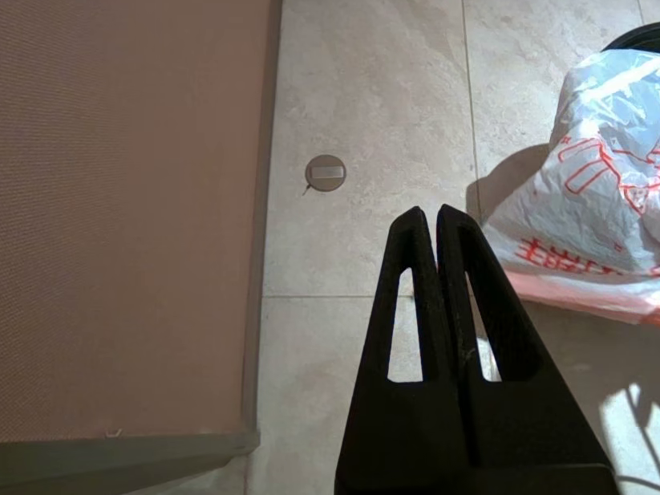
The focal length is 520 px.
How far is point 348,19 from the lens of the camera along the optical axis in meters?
0.883

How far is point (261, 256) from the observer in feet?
2.318

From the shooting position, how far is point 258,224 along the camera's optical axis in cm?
69.1

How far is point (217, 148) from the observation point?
1.724ft

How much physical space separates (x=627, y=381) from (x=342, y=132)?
0.529 meters

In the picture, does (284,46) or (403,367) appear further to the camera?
(284,46)

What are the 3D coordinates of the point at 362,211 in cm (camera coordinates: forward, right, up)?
(74.6, 4.4, 5.3)

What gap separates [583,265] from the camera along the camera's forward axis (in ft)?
1.504

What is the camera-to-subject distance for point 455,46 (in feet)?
2.814

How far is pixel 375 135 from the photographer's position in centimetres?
79.6

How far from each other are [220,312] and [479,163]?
0.455m

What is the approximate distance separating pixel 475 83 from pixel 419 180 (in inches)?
8.15

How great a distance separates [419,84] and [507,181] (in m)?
0.215

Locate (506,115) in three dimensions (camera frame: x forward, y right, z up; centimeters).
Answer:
(80.5, 27.8, 21.1)

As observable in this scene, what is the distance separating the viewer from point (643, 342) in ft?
2.143

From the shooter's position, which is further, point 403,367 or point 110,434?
point 403,367

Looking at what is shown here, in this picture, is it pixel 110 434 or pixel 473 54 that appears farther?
pixel 473 54
